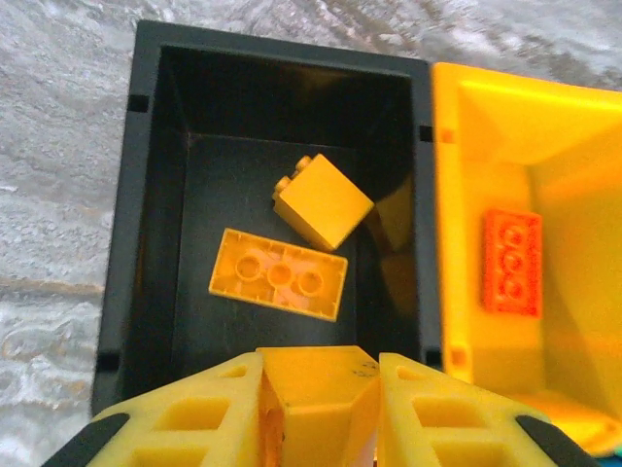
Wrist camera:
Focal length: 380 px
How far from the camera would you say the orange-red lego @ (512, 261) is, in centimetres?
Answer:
23.0
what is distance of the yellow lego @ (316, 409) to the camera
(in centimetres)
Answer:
6.9
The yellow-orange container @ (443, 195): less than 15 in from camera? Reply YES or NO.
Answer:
YES
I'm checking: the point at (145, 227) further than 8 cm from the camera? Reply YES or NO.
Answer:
YES
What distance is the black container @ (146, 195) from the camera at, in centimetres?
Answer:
13.4
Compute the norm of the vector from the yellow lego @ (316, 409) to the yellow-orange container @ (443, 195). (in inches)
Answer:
4.3
